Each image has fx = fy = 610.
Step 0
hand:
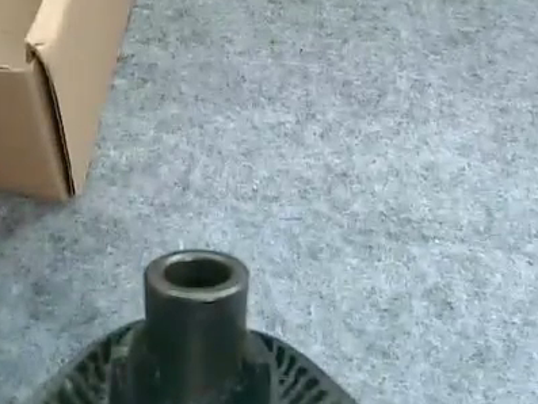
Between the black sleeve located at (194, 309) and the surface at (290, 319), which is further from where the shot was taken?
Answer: The surface at (290, 319).
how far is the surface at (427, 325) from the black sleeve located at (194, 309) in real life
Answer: 11.0 centimeters.
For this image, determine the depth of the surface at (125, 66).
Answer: 22.9 centimeters.
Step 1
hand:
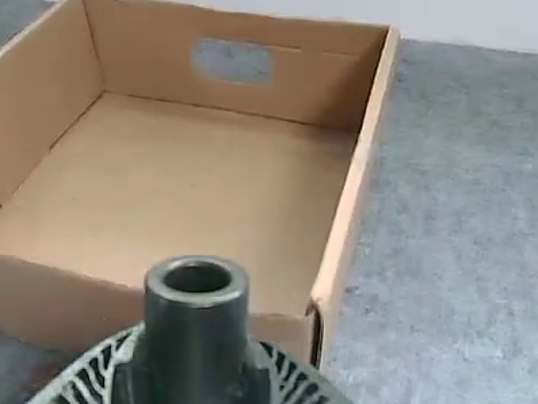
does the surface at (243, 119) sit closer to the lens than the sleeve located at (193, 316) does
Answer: No.
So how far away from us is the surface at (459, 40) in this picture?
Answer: 42.6 centimeters.
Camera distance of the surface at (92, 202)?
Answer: 32.7 centimeters.
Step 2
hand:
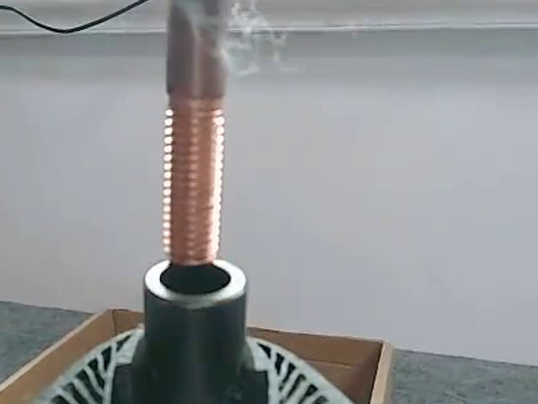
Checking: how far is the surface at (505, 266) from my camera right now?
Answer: 42.6 centimeters.
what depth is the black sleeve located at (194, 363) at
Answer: 10.4 centimeters.
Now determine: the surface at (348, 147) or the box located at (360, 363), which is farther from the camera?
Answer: The surface at (348, 147).
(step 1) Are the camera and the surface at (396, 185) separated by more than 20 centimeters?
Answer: Yes.
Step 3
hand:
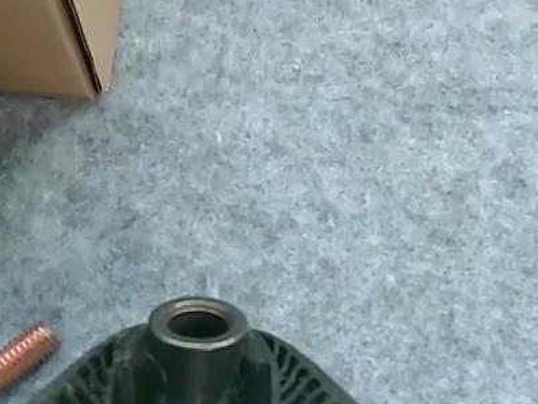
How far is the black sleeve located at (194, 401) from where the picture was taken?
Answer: 10.7 centimeters.
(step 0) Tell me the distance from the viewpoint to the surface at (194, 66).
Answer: 23.4 centimeters.
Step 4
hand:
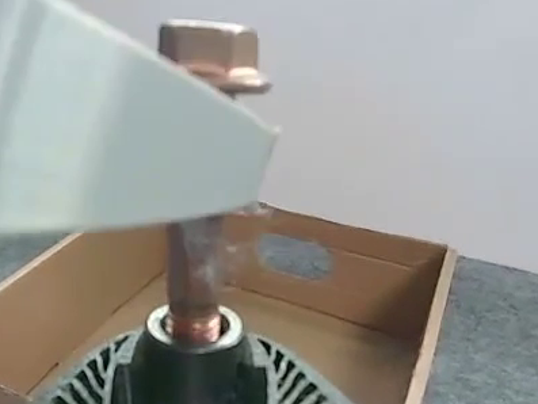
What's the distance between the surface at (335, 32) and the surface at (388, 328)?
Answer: 19.2 centimeters.
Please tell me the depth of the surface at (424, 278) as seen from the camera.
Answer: 34.7 centimeters.
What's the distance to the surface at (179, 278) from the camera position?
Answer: 10.6 centimeters.
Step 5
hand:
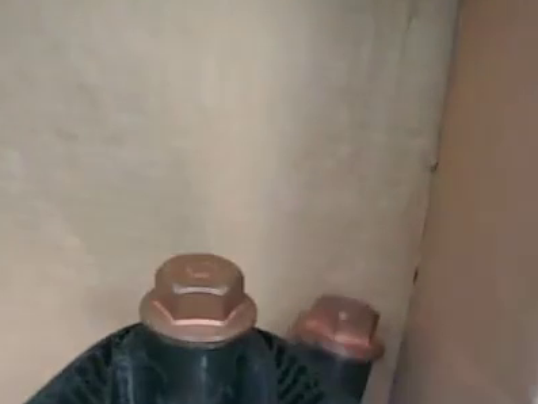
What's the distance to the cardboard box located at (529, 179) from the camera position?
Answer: 9.5 centimeters.
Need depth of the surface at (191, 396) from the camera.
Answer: 10.9 centimeters.
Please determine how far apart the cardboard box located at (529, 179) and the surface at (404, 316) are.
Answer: 6.4 centimeters.
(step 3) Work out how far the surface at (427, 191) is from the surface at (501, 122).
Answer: 3.3 centimeters.
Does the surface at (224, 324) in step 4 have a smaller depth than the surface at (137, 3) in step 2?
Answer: Yes.
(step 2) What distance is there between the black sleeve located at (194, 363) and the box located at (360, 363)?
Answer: 26.5 centimeters.
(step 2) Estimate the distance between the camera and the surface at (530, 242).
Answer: 41.6 centimeters.
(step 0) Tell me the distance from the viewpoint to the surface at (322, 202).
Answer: 21.0 centimeters.
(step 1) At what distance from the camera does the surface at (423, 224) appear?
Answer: 31.5 centimeters.
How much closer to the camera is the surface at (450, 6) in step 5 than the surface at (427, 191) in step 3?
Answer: 3.0 centimeters.
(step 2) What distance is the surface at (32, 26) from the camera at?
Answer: 42.2 centimeters.
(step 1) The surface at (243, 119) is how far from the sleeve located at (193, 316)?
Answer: 28.0 centimeters.
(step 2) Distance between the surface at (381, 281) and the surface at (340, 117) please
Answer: 12.4 centimeters.
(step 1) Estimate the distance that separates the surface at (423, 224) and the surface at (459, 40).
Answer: 17.1 centimeters.
